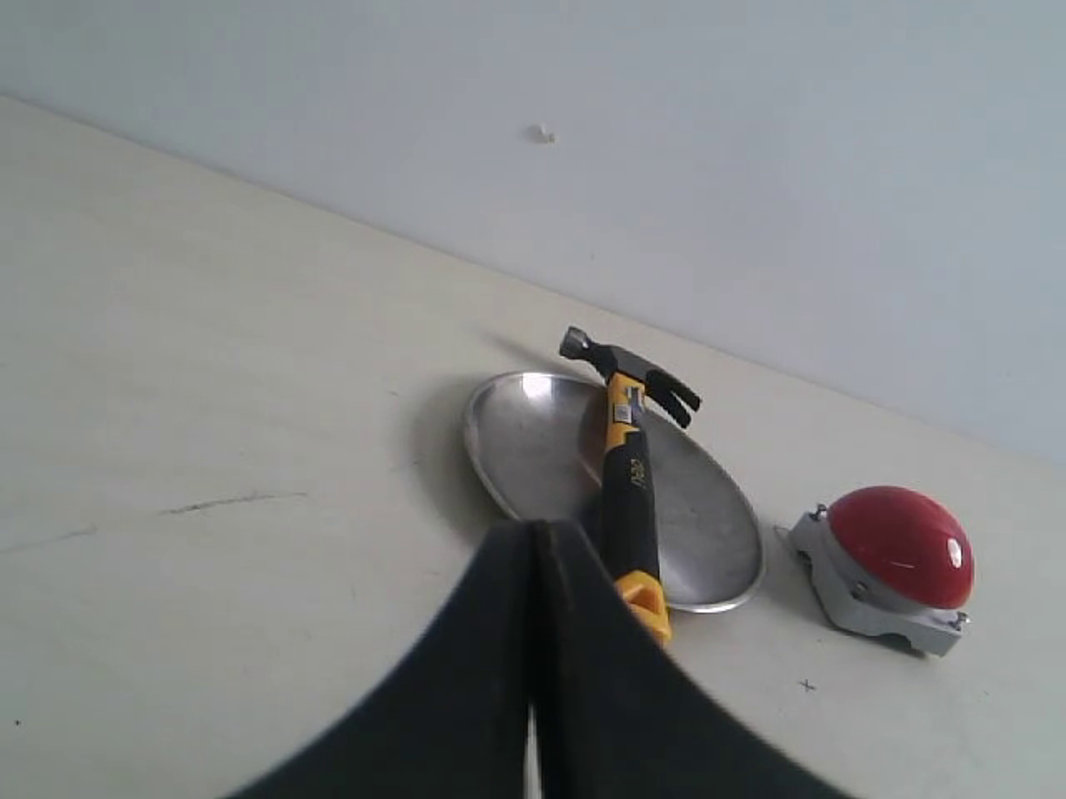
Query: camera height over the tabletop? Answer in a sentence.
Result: The camera is at 0.27 m.
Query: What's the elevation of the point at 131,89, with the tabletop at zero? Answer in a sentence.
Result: It's 0.04 m up.
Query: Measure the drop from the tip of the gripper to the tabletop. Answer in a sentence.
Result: I'd estimate 0.19 m.
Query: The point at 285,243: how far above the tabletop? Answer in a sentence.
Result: It's 0.00 m up.
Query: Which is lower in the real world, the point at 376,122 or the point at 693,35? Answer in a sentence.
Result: It's the point at 376,122.
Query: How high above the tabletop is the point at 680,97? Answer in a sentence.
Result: Its height is 0.19 m.
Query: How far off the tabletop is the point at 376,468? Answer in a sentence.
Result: It's 0.00 m up.
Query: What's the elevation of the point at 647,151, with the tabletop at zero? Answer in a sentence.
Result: Its height is 0.14 m.
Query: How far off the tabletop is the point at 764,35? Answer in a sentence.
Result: It's 0.25 m up.
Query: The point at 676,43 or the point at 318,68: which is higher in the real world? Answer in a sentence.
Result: It's the point at 676,43.
